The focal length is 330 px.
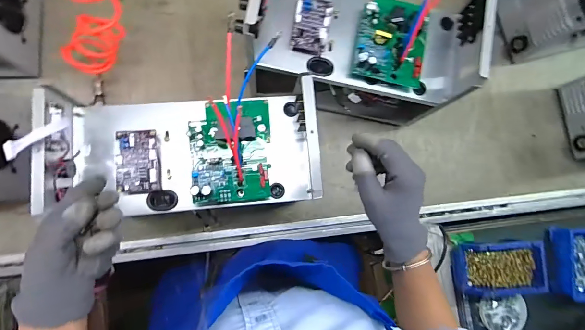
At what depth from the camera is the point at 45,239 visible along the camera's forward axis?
32.9 centimetres

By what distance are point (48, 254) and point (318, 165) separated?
0.31 meters

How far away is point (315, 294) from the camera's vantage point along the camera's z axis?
360 millimetres

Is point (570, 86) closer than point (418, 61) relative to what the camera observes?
No

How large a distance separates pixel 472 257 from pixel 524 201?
0.21 m

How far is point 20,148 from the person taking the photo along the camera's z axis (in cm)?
39.8

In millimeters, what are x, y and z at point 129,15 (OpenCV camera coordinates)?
(-362, -332, 727)

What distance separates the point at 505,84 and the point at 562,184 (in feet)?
0.95

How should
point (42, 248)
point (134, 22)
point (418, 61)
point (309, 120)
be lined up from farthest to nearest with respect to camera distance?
point (134, 22), point (418, 61), point (309, 120), point (42, 248)

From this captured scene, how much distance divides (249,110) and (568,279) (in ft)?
2.46

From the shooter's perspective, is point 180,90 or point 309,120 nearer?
point 309,120

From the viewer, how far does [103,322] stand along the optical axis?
96.4cm

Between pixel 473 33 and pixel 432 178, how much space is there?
0.33 meters

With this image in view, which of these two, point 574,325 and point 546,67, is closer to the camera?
point 574,325

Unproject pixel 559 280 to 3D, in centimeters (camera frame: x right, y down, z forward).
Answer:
(55.6, 24.1, 68.2)

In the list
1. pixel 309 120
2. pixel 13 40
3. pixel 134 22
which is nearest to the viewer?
pixel 309 120

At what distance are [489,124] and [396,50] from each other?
377 millimetres

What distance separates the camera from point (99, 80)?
686mm

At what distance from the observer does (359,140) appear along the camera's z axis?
1.243 ft

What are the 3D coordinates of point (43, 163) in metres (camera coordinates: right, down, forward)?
(-0.311, -0.002, 0.409)

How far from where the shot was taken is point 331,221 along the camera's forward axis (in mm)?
716

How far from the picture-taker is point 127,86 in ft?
2.28

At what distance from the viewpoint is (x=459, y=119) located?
762 millimetres
